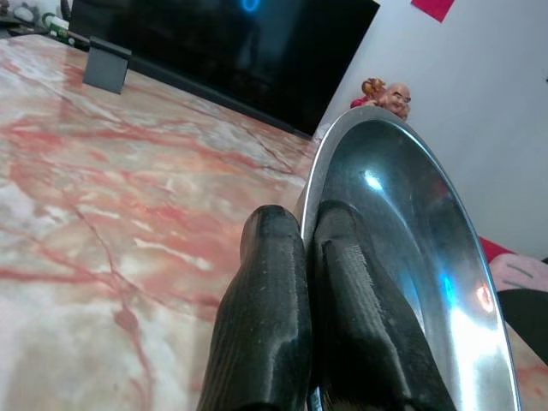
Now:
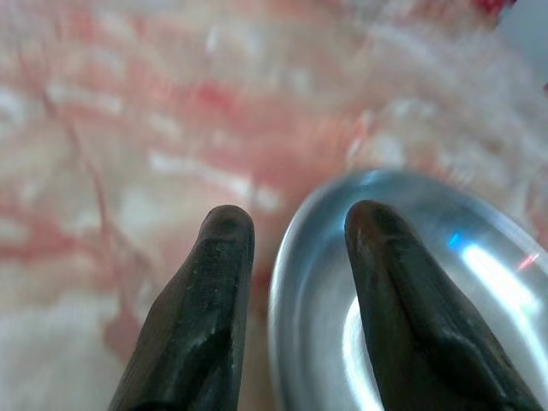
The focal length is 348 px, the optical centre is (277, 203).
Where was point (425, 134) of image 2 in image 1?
hidden
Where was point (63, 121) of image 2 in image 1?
[88, 222]
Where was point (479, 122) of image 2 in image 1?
hidden
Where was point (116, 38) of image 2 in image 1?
[115, 183]
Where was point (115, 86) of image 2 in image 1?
[115, 207]
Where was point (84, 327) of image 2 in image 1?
[104, 312]
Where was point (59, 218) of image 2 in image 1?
[88, 266]
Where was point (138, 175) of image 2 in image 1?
[129, 250]
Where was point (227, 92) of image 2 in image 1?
[180, 212]
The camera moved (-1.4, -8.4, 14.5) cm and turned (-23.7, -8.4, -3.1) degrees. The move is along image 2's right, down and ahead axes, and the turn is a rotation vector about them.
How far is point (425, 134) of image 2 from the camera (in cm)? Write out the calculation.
In image 1: hidden, so can't triangulate
Depth ≈ 31.8 cm
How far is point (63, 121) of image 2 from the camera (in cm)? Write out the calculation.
In image 1: (88, 222)
Lens distortion: small
Without the rotation = (88, 222) rotated by (23.7, 8.4, 3.1) degrees = (143, 67)
Disparity in x = 143 - 63 = 80 px
Pixels from centre = 143 - 277 = -134 px
Depth = (focal length × move right - pixels from centre × move ahead) / disparity = (348 × (-1.4) - (-134) × 14.5) / 80 = (-487.2 - (-1943)) / 80 = 1455.8 / 80 = 18.2 cm
